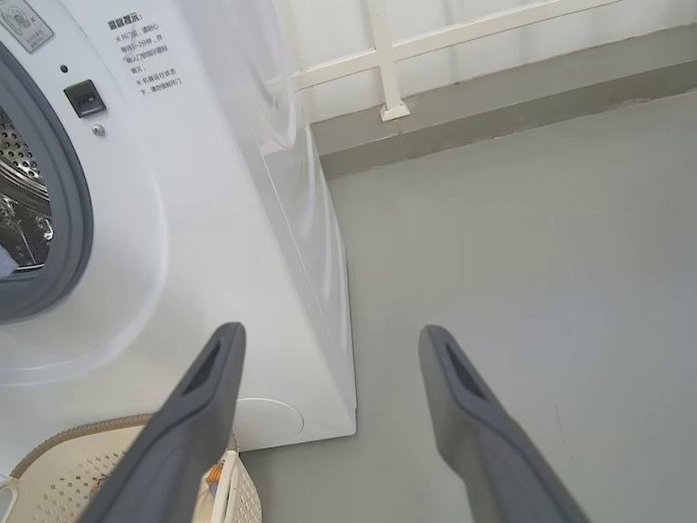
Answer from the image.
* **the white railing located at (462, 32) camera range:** 39.1 inches
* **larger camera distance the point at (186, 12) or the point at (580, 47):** The point at (580, 47)
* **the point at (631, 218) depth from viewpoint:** 28.2 inches
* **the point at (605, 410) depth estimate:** 19.6 inches
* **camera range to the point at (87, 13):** 9.7 inches
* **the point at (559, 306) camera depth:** 24.4 inches
